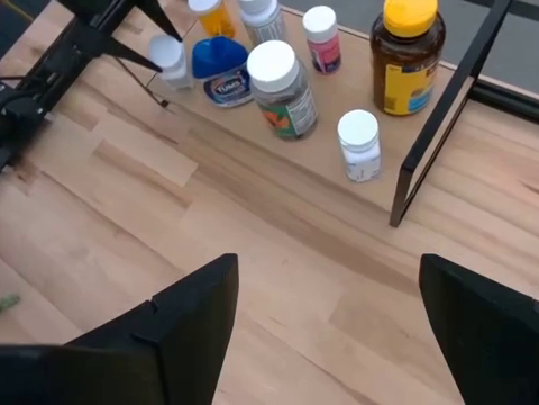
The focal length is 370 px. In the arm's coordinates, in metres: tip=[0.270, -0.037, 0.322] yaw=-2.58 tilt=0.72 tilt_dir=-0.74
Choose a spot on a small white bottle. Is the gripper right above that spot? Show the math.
Small white bottle: at (165, 50)
Going straight down, the gripper lands at: (376, 314)
Offset right in the image ≈ -0.221 m
Offset up in the image ≈ 0.296 m
Image right, in the arm's axes = (cos(yaw), sin(yaw)) = (cos(-2.58), sin(-2.58)) = (-0.846, -0.533)
Image up, in the arm's axes = (-sin(yaw), cos(yaw)) = (0.533, -0.846)
Move = offset right · image right + offset up · image up = -0.221 · (-0.846, -0.533) + 0.296 · (0.533, -0.846) = (0.345, -0.133) m
Target = tip + move = (0.270, -0.037) + (0.345, -0.133) = (0.615, -0.170) m
Length of the move = √(0.345² + (-0.133)²) = 0.370 m
Lined up (within 0.02 m)? 0.370 ≥ 0.02, so no
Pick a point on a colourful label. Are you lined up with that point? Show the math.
Colourful label: at (408, 78)
Going straight down, the gripper lands at: (376, 314)
Offset right in the image ≈ 0.051 m
Offset up in the image ≈ 0.222 m
Image right, in the arm's axes = (cos(yaw), sin(yaw)) = (cos(-2.58), sin(-2.58)) = (-0.846, -0.533)
Image up, in the arm's axes = (-sin(yaw), cos(yaw)) = (0.533, -0.846)
Move = offset right · image right + offset up · image up = 0.051 · (-0.846, -0.533) + 0.222 · (0.533, -0.846) = (0.075, -0.215) m
Target = tip + move = (0.270, -0.037) + (0.075, -0.215) = (0.345, -0.252) m
Length of the move = √(0.075² + (-0.215)²) = 0.228 m
Lined up (within 0.02 m)? 0.228 ≥ 0.02, so no
